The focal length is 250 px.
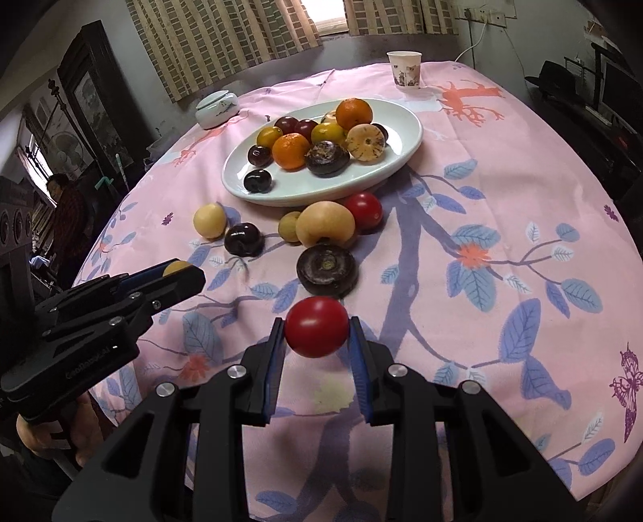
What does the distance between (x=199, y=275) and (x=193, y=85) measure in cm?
138.5

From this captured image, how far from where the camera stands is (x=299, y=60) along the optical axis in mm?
910

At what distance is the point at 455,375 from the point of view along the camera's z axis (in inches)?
4.63

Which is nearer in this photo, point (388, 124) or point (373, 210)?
point (373, 210)

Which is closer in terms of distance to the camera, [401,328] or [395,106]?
[401,328]

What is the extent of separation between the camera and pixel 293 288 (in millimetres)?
190

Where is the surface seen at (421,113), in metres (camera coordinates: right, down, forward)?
(0.157, -0.226, 0.301)

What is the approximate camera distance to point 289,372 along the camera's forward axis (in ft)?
0.491

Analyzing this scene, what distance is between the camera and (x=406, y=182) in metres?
0.228

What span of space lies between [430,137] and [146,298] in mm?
333

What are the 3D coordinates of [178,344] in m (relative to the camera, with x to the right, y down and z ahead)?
(-0.123, 0.072, 0.184)

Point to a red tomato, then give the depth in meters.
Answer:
(316, 326), 0.105 meters

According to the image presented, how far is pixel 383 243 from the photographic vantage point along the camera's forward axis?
0.633 feet

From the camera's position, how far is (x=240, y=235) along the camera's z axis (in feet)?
0.703

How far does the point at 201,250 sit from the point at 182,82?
4.494ft

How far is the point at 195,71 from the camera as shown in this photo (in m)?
0.894

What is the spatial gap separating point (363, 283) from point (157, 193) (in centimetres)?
45.4

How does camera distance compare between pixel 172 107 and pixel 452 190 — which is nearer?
pixel 452 190
